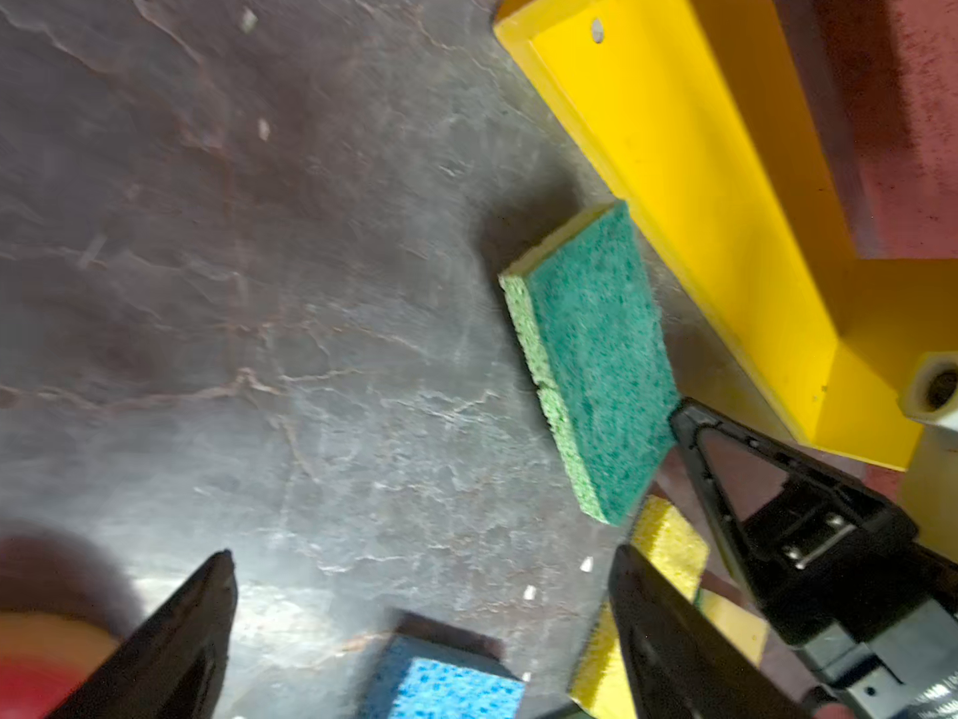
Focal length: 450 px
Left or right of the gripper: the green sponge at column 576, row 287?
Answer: right
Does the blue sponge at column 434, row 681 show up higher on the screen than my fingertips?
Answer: no
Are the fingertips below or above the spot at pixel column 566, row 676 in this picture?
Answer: above
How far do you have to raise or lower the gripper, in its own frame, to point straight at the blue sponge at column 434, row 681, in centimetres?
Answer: 11 down
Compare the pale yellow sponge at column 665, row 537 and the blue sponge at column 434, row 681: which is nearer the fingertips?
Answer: blue sponge
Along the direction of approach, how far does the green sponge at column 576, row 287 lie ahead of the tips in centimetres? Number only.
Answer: 10
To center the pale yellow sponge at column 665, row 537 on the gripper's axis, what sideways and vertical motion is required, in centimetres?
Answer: 15 to the right / 15 down
